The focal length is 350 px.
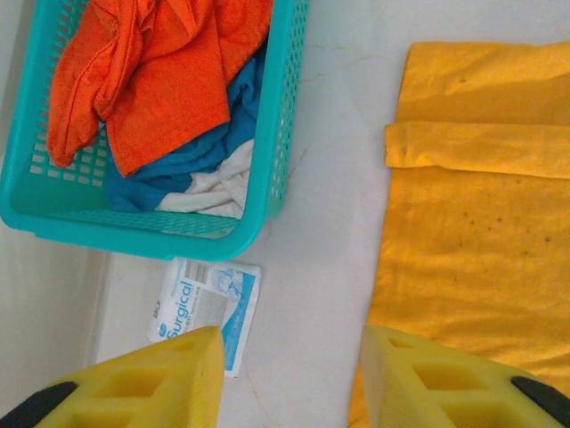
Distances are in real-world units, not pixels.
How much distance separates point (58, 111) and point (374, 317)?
0.325m

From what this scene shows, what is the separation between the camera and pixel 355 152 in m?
0.288

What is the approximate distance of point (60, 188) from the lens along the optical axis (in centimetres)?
32.3

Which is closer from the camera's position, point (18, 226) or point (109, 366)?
point (109, 366)

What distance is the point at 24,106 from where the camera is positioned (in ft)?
1.001

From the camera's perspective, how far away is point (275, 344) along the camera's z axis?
0.293 m

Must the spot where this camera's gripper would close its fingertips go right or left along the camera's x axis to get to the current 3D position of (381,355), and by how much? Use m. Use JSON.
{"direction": "right", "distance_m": 0.019}

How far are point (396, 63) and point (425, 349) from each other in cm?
26.6

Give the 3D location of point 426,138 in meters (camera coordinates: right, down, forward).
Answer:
(0.103, -0.055, 0.255)

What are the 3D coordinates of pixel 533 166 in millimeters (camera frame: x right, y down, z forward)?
(168, -32, 235)

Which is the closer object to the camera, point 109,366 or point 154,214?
point 109,366

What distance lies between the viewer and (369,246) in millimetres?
273

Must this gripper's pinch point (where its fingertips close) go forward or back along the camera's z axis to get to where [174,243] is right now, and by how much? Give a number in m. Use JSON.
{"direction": "forward", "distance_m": 0.125}

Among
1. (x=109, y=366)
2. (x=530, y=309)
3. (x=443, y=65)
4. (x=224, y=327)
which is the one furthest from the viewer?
(x=224, y=327)

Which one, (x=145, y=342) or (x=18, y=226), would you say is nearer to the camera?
(x=18, y=226)

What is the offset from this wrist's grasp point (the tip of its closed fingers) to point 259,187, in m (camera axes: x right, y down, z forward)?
(-0.016, -0.050, 0.108)

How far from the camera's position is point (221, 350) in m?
0.092

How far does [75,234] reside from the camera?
0.849 ft

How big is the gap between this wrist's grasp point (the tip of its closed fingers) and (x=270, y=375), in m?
0.222

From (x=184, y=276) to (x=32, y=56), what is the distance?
239 millimetres

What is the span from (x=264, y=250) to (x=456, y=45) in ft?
0.724

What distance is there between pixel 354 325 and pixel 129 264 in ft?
0.791

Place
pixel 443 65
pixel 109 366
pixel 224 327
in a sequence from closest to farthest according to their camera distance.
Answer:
pixel 109 366, pixel 443 65, pixel 224 327

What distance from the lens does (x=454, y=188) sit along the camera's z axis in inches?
9.97

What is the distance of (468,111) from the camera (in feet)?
0.839

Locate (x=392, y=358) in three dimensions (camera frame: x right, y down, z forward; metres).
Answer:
(0.022, 0.030, 0.071)

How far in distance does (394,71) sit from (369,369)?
0.857ft
